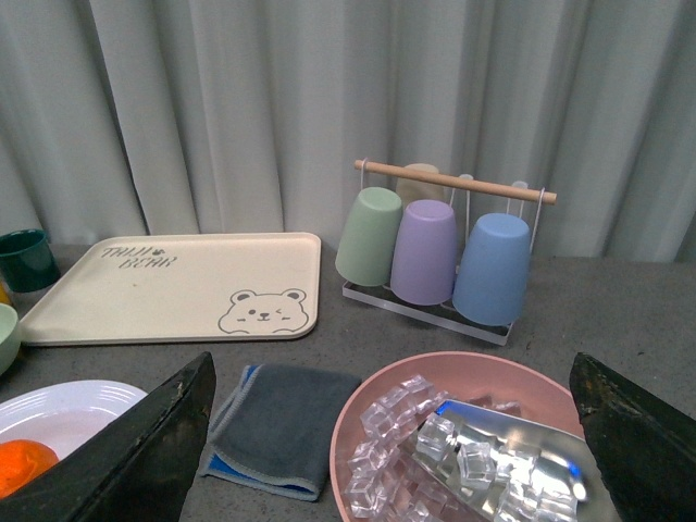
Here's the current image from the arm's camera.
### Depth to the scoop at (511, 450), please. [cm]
It's 30.2 centimetres away.

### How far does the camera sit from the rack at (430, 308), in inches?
The camera is 22.2 inches from the rack at (430, 308).

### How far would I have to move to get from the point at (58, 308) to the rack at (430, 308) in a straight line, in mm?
Around 509 millimetres, point to point.

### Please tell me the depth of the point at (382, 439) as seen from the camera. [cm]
Roughly 33.0 centimetres from the viewpoint.

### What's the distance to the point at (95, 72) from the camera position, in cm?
It's about 61.1 centimetres away.

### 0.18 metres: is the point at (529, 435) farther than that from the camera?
Yes

